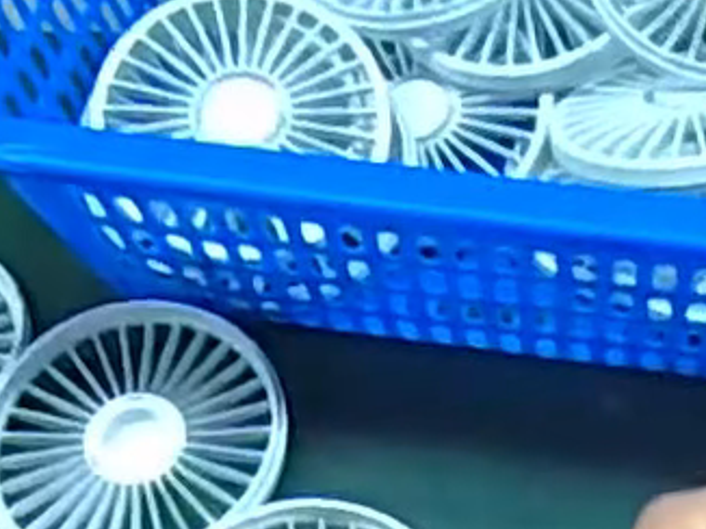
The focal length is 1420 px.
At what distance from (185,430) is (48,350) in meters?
0.053

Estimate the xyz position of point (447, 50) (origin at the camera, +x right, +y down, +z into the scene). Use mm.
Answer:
(31, -69, 460)

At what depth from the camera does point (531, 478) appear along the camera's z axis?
1.421ft

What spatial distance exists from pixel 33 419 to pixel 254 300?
0.075 meters

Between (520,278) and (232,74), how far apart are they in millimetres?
110

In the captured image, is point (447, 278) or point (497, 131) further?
point (497, 131)

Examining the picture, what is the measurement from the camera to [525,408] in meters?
0.436

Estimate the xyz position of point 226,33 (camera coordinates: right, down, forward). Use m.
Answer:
(-0.039, -0.071, 0.440)

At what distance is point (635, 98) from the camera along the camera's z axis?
1.440 feet

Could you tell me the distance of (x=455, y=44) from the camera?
461 mm

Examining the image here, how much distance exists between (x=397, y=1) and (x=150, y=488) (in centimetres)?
17.6

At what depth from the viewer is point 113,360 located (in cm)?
44.4

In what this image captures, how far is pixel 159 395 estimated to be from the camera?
43.2 cm

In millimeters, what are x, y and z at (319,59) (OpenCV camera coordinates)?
(-10, -63, 440)

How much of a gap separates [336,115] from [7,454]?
14.1 centimetres

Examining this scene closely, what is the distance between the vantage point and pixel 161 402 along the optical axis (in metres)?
0.428

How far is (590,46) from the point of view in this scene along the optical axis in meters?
0.442

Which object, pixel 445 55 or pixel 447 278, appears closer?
pixel 447 278

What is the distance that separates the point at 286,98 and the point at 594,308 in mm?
113

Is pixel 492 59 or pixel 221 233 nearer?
pixel 221 233

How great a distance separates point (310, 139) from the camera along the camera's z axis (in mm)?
431
